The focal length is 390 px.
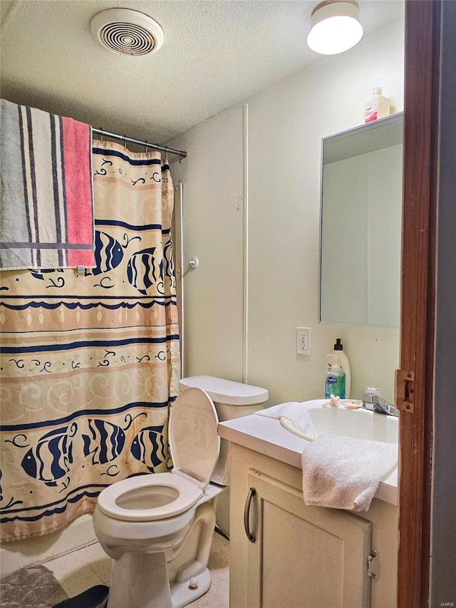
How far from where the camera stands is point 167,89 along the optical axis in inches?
73.7

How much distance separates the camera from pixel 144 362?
225cm

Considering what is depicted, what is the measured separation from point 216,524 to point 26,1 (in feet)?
7.92

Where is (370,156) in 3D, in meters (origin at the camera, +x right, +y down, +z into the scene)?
(0.52, -0.54, 1.45)

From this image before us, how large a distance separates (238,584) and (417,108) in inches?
55.0

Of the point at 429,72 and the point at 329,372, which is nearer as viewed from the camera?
the point at 429,72

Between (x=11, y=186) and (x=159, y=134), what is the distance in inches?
39.9

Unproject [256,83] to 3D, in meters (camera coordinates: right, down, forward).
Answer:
(0.13, -1.02, 1.82)

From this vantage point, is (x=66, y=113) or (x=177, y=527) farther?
(x=66, y=113)

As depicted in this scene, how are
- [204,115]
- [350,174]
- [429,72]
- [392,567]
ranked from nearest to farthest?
[429,72] → [392,567] → [350,174] → [204,115]

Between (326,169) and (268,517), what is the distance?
128 cm

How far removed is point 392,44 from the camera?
4.59 feet

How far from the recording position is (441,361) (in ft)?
1.80

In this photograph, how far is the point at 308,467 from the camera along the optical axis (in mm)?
996

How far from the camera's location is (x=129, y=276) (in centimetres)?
219

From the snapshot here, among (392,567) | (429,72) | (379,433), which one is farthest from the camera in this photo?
(379,433)

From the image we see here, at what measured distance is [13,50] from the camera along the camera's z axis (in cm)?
158

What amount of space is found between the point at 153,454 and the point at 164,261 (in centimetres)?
110

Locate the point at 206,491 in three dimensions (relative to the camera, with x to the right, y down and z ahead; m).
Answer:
(-0.09, 0.82, 1.72)

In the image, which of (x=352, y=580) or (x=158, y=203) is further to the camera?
(x=158, y=203)

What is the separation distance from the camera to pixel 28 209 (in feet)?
5.93

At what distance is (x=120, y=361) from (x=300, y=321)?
1028 mm

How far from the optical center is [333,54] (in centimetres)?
150
